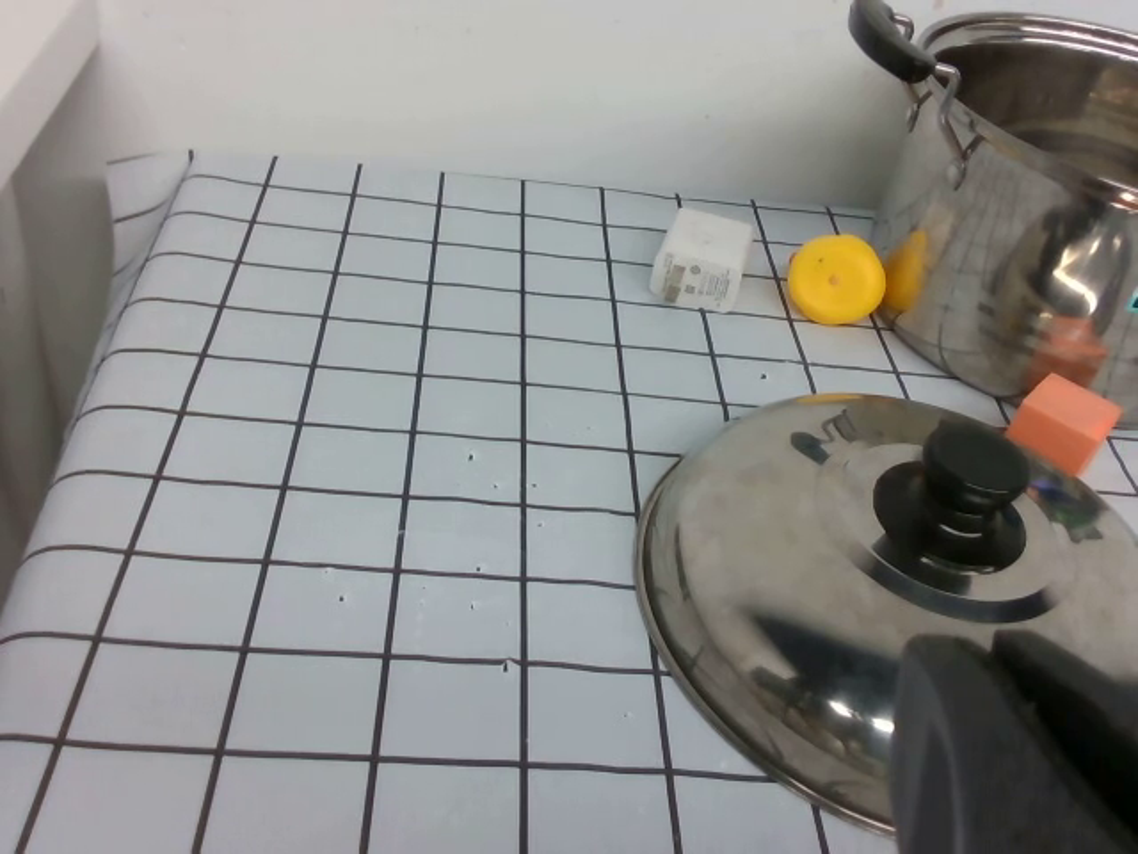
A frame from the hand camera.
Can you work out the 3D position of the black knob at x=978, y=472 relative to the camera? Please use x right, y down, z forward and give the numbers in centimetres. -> (13.9, 1.0, 36.0)
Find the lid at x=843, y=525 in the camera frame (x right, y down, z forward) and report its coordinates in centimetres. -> (9.9, 2.9, 37.8)
